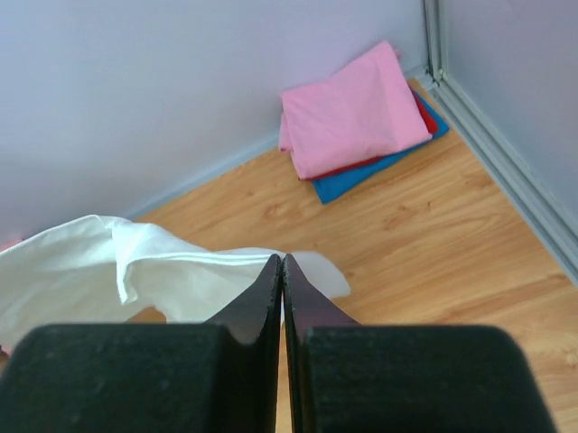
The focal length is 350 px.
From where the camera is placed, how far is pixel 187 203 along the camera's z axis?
31.15 inches

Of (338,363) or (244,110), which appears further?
(244,110)

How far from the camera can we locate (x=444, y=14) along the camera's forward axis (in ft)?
1.957

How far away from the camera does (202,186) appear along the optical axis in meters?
0.797

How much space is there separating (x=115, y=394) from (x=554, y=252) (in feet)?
1.967

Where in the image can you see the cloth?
(109, 265)

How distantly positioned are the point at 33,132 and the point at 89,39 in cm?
22.0

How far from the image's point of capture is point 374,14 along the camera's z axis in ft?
1.988

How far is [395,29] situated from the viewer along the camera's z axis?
0.638 meters

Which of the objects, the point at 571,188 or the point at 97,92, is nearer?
the point at 571,188

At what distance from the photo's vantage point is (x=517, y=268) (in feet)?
1.558

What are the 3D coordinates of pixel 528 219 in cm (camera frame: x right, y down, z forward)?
(36.0, 0.7, 51.0)

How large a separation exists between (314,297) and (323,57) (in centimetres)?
64.2

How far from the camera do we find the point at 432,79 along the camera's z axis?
71.3 centimetres

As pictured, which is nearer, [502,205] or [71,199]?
[502,205]

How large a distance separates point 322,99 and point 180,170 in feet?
1.179

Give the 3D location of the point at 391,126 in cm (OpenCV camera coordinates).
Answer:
(17.9, -14.9, 58.7)

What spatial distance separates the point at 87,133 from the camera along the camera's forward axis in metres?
0.655
